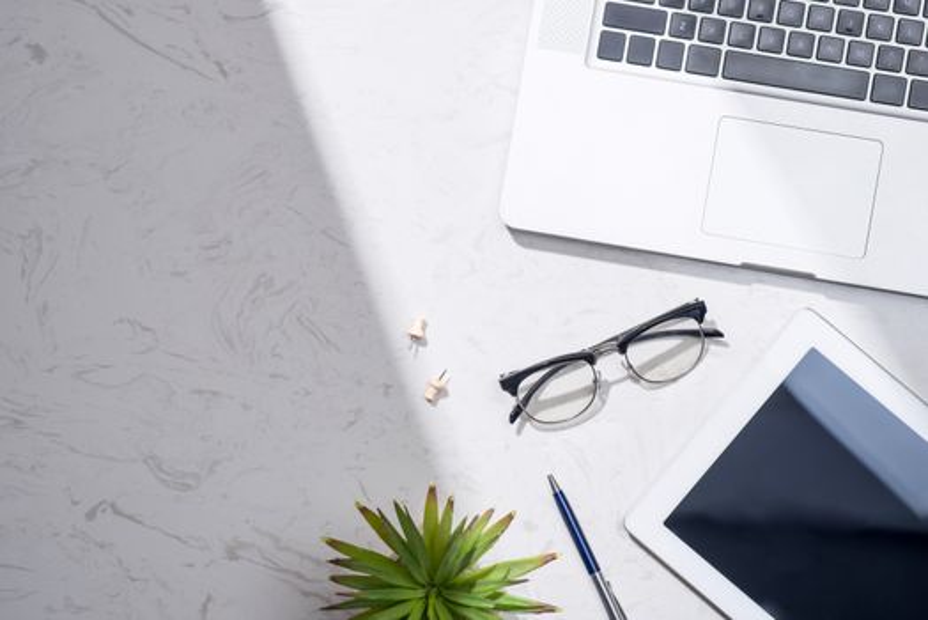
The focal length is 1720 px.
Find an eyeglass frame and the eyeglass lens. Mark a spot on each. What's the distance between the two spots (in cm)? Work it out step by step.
Eyeglass frame: pixel (604, 349), depth ≈ 109.0 cm
Eyeglass lens: pixel (666, 351), depth ≈ 109.2 cm
Difference in the image plane ≈ 4.0 cm
Depth difference = 109.2 - 109.0 = 0.2 cm
Straight-line distance = √(difference in the image plane² + depth difference²) = √(4.0² + 0.2²) = 4.0 cm
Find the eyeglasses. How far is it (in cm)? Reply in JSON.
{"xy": [581, 372], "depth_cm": 109.1}
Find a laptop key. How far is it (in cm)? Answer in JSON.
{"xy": [796, 75], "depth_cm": 106.4}
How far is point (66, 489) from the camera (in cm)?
110.2
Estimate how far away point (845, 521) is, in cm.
105.8
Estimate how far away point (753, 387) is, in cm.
107.3
